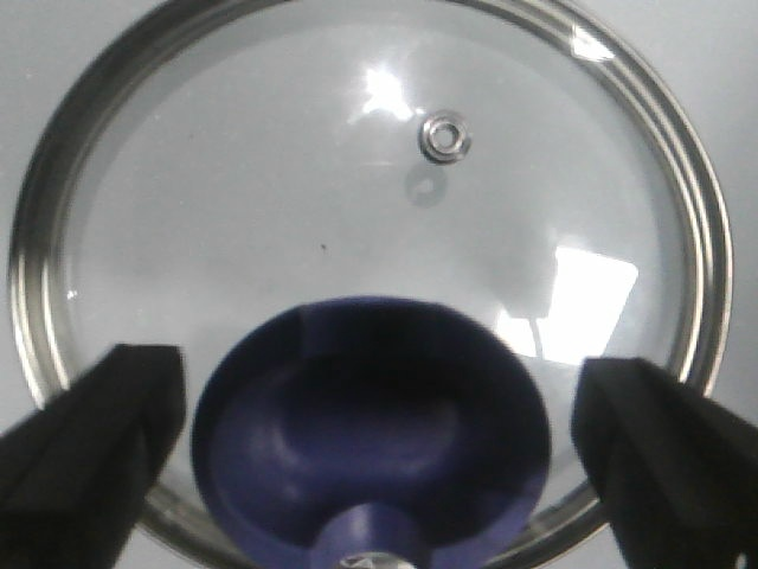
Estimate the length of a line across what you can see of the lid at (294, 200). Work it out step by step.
True span: about 17.2 cm
Edges: (55, 115), (719, 352)
Apparent span = sqrt((719 - 55)^2 + (352 - 115)^2) = 705 px
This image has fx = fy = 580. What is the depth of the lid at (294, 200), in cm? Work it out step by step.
Distance from the camera = focal length * true span / apparent span = 580 * 17.2 / 705 = 14.2 cm
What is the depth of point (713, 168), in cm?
13.8
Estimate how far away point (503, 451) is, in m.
0.105
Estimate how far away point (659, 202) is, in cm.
14.7
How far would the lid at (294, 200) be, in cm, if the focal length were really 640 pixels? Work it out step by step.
Distance from the camera = focal length * true span / apparent span = 640 * 17.2 / 705 = 15.6 cm
